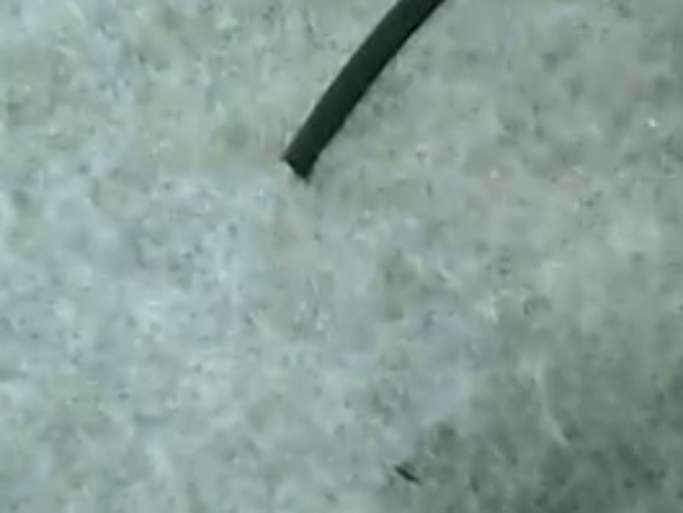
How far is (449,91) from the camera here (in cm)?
16.4

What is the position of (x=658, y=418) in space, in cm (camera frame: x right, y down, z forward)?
(4.0, 2.0, 14.4)

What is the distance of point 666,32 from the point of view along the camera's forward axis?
16.1 centimetres

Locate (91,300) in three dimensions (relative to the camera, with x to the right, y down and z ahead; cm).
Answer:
(-3.4, 0.6, 16.3)

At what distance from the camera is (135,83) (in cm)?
17.2

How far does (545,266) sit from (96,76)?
70 mm

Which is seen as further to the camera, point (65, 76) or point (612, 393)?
point (65, 76)

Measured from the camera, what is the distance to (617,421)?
145mm

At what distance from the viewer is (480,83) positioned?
163mm

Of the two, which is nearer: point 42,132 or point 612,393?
point 612,393

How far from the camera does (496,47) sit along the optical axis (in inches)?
6.49

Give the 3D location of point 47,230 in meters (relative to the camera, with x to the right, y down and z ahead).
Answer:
(-0.040, -0.003, 0.167)

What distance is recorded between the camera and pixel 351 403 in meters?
0.152

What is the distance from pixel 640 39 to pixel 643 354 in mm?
45

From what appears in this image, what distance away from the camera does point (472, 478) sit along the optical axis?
14.6 cm

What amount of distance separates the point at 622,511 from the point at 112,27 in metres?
0.099

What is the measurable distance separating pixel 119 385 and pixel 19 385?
0.014 m

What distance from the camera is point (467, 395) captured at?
149 millimetres

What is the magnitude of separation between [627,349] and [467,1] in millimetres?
55

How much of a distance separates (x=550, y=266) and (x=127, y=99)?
65mm
